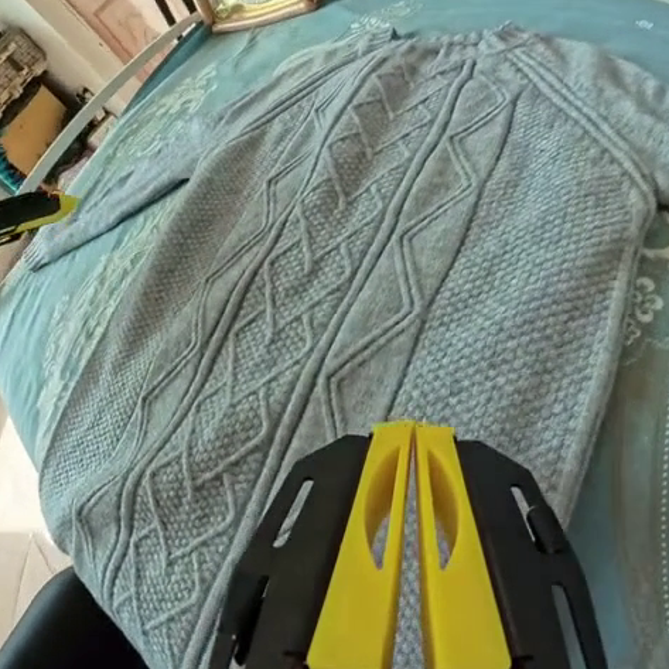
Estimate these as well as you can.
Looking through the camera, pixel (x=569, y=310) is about 8.3 inches away.
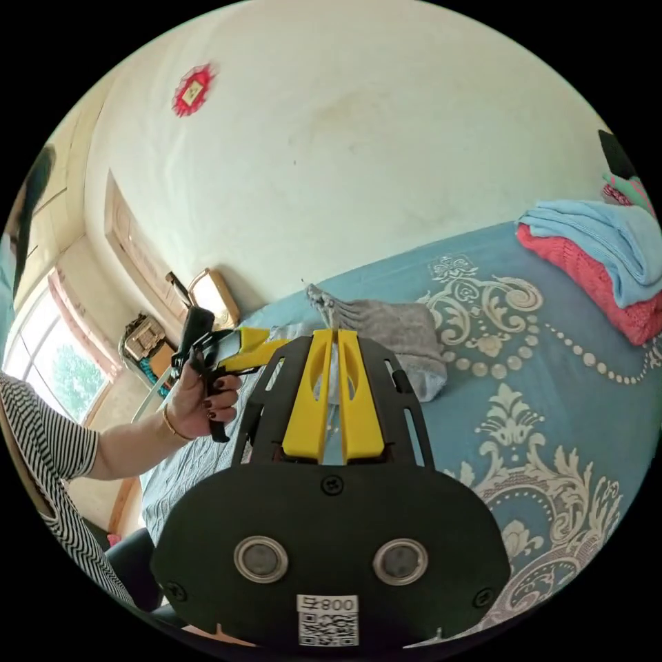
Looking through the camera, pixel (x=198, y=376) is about 7.5 inches away.
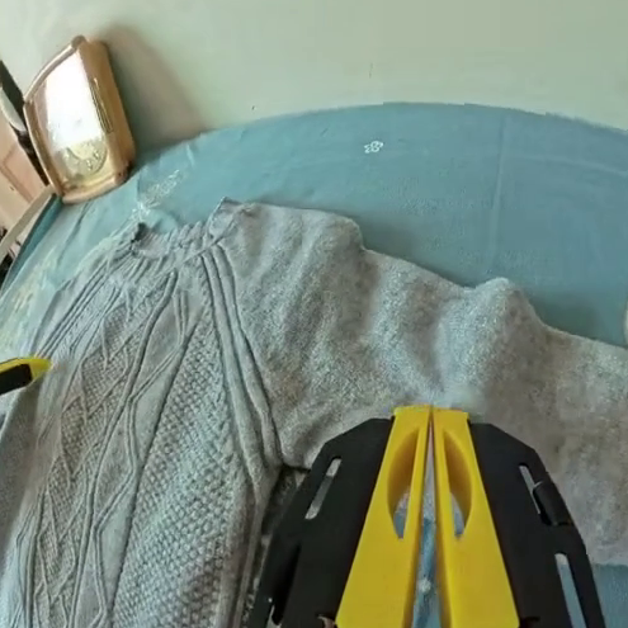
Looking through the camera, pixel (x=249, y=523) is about 7.9 inches away.
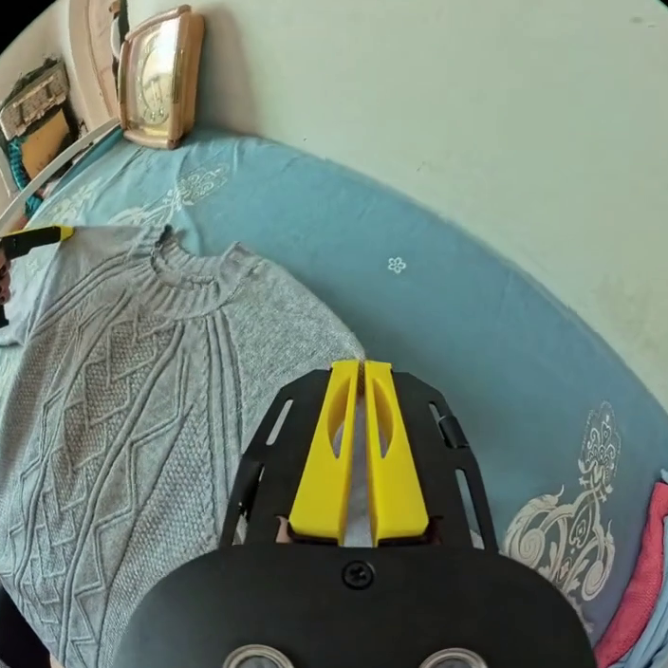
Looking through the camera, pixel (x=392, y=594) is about 1.3 inches away.
